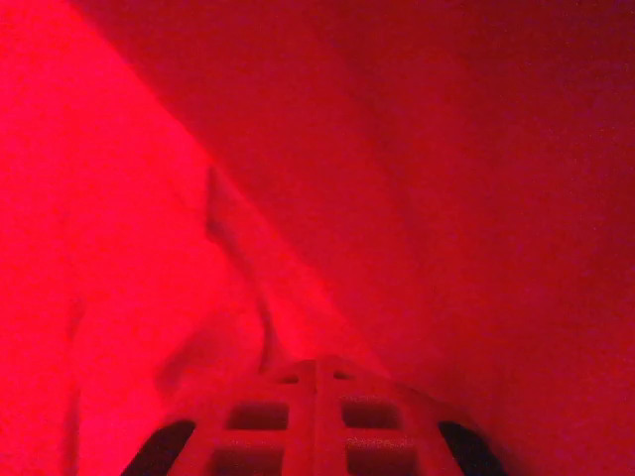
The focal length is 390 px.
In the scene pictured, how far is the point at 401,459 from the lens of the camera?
6.0cm

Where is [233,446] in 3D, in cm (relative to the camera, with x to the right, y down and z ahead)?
(-1.2, 3.2, 5.9)

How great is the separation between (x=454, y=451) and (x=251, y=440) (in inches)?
1.19

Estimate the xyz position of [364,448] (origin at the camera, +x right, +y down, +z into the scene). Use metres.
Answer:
(0.008, 0.032, 0.059)

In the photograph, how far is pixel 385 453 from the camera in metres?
0.059

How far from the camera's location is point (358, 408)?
0.072m

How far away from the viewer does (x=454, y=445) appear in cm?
5.7

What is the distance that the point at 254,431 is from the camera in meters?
0.061

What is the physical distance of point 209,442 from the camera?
0.059 metres

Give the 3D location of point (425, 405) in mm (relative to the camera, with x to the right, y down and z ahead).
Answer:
(19, 30, 69)

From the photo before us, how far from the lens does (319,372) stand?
3.22 inches

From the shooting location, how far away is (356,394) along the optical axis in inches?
2.87

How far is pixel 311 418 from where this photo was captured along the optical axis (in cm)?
6.5
